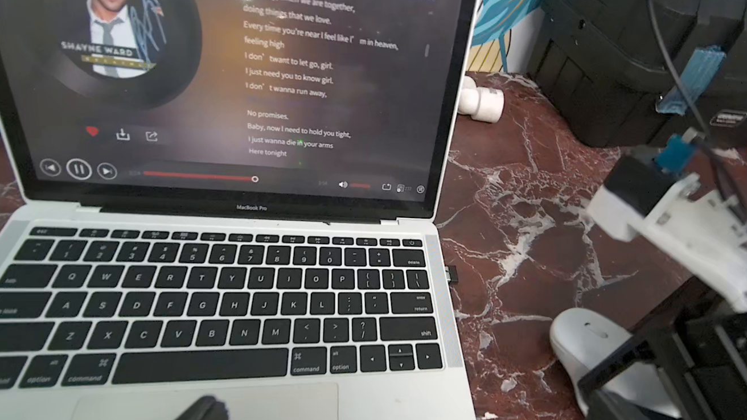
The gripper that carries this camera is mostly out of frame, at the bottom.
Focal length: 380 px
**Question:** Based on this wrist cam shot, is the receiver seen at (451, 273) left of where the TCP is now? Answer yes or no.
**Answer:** no

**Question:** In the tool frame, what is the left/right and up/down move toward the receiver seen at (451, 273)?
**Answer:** right by 1.4 in and down by 4.1 in

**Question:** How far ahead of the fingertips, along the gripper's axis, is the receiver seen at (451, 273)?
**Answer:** ~7.2 in

